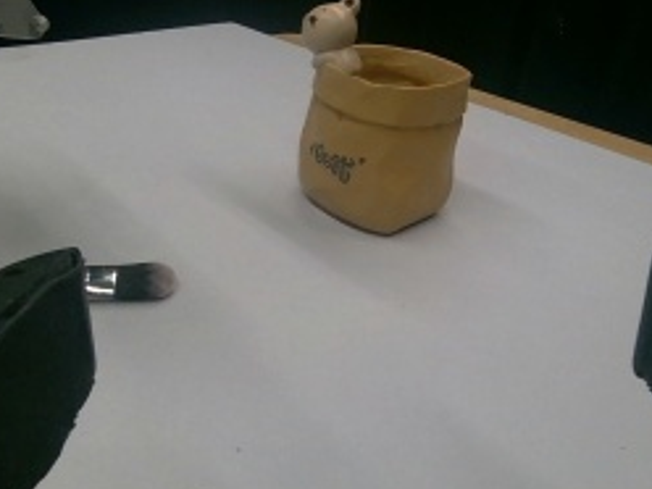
Out of the surface at 579,224 and the brush, which is closer in? (Use None if it's out of view.)
The brush
Looking at this photo, is the surface at 406,435 or the surface at 345,264 farther from where the picture was taken?
The surface at 345,264
The surface at 419,19 is how far from the camera?
About 156.4 cm
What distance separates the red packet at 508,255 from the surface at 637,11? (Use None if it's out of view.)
None
